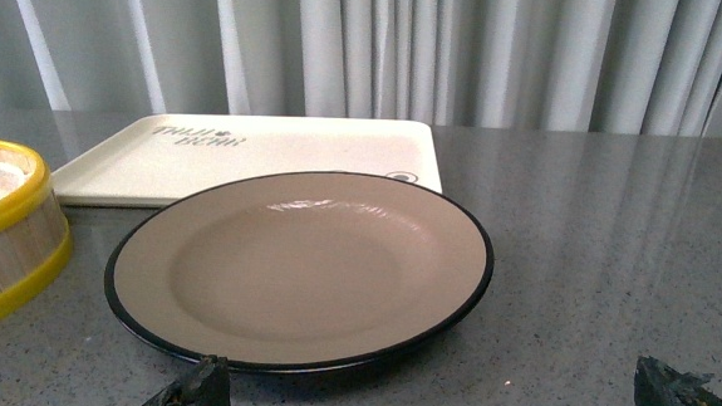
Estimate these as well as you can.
<question>left or right for the plate at <293, 272></question>
<answer>left</answer>
<question>How far is the plate at <293, 272> beyond where the jaws currently end, along the gripper axis in millimetres? Just the number.</question>
<answer>218</answer>
<question>how far left or right do the fingers have to go to be in line with the yellow-rimmed wooden steamer basket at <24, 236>
Give it in millimetres. Just the number. Use signs: + is right.</question>
<answer>-244</answer>
<question>Measured only along the gripper's pointing direction, how far away from the fingertips is the yellow-rimmed wooden steamer basket in millimetres? Just the number.</question>
<answer>214</answer>
